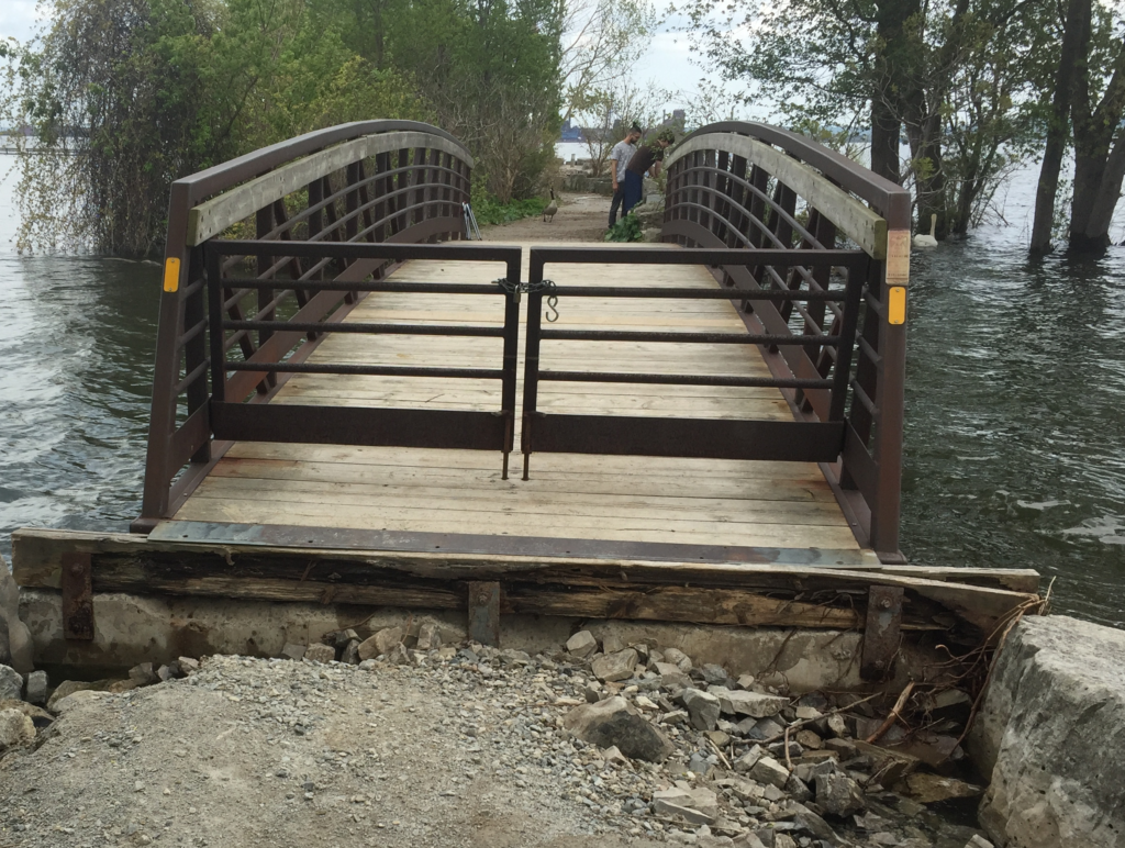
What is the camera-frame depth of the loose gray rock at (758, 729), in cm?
432.0
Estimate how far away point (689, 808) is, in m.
3.564
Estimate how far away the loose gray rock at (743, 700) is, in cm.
438.3
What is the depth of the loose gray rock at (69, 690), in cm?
458.6
